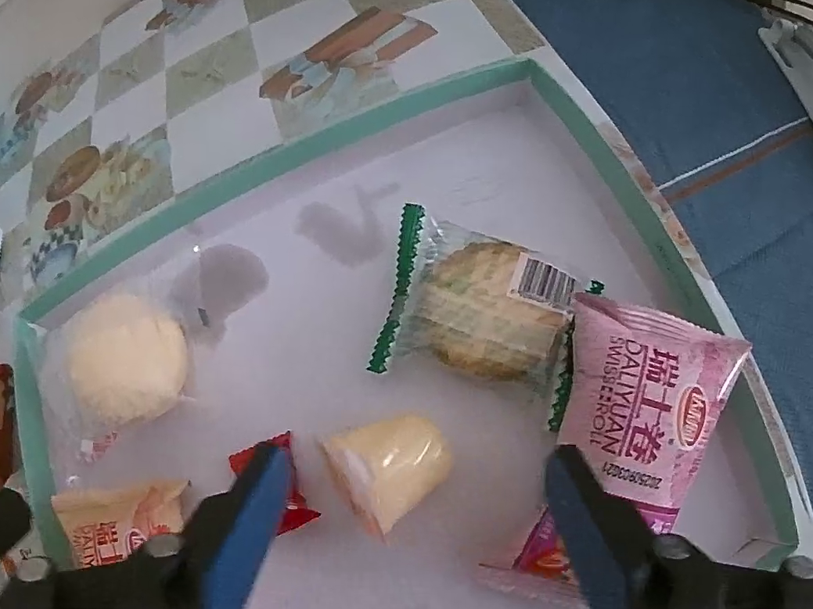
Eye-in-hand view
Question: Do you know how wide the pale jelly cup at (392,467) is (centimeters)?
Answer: 3.7 centimeters.

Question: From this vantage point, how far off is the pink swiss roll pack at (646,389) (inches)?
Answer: 5.0 inches.

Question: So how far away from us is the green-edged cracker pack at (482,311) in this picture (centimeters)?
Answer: 16.4 centimeters.

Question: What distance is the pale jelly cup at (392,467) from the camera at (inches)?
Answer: 5.6 inches.

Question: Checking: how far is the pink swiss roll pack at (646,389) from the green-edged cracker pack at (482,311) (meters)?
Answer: 0.062 meters.

